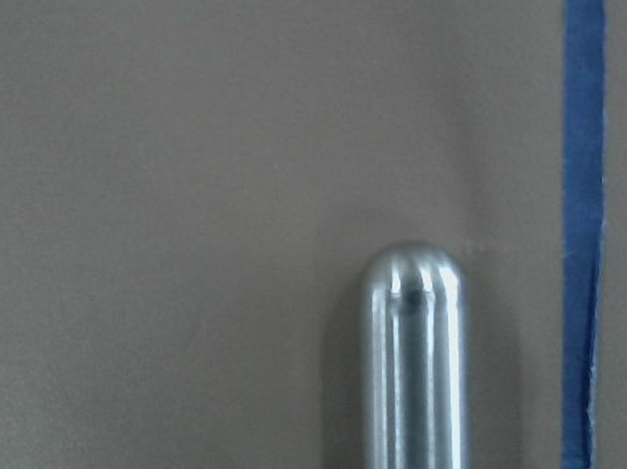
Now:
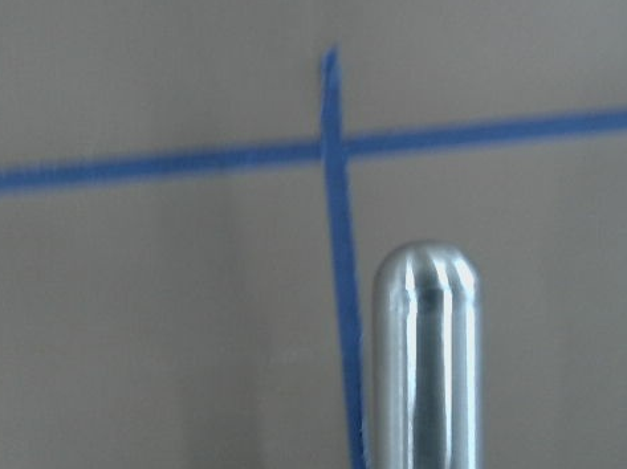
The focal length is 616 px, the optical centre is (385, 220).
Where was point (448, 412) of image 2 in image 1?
moved
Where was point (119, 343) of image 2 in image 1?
[180, 265]
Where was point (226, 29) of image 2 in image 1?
out of view
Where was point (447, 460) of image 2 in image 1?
moved
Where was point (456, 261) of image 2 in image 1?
moved
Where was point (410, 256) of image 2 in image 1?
moved
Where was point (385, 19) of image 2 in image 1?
out of view
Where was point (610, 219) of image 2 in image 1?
out of view
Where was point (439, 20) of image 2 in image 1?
out of view
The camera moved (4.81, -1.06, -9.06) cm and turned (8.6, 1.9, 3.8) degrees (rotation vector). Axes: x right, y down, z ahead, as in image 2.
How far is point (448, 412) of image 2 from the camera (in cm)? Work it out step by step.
Match in image 1: it moved, so can't triangulate
Depth ~ 12.0 cm
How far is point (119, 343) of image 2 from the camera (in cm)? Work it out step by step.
Match in image 1: (180, 265)
Lens distortion: small
Without the rotation = (180, 265) rotated by (-8.6, -1.9, -3.8) degrees = (158, 376)
Disparity in x = 158 - 119 = 39 px
Pixels from centre = 158 - 385 = -227 px
Depth = (focal length * move right - pixels from centre * move ahead) / disparity = (616 * 4.81 - (-227) * (-9.06)) / 39 = (2962.96 - 2056.62) / 39 = 906.34 / 39 = 23.2 cm
